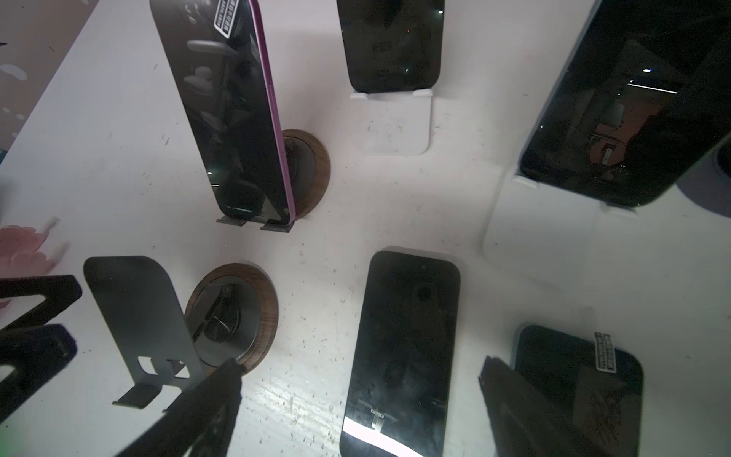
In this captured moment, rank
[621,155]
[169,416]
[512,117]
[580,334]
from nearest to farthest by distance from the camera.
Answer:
[169,416] < [621,155] < [580,334] < [512,117]

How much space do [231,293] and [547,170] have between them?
10.00 inches

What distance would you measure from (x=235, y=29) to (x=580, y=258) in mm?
269

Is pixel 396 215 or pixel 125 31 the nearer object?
pixel 396 215

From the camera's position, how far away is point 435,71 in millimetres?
192

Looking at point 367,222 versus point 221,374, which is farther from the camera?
point 367,222

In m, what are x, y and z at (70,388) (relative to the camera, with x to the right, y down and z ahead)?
(-0.293, 0.151, 0.256)

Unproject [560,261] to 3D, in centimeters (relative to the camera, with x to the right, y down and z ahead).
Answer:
(14.6, 2.4, 18.9)

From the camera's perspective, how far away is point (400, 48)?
0.19 metres

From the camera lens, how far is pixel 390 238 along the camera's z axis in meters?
0.23

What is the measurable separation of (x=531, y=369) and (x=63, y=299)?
30.9 cm

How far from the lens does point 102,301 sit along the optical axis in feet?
0.55

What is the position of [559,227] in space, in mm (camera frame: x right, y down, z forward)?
(149, 1, 194)

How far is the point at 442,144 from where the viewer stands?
23.5 centimetres

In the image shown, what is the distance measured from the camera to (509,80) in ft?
0.78

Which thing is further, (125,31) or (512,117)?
(125,31)

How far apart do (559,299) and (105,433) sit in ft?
1.33

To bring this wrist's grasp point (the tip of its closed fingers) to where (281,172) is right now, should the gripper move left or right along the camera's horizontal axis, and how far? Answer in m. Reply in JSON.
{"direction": "left", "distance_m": 0.061}

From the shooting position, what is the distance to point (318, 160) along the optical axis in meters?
0.25

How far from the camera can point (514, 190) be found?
0.21 m

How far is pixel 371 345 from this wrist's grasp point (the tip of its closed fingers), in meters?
0.11

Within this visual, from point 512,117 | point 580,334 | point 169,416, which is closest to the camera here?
point 169,416

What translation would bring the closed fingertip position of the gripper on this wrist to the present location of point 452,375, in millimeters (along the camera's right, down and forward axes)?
(65, 53, 95)

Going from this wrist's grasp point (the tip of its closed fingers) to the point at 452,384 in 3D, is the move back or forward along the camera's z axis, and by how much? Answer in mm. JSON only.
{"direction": "forward", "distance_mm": 94}

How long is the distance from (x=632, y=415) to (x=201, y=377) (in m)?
0.27

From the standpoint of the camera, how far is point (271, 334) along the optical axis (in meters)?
0.22

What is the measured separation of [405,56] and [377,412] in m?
0.24
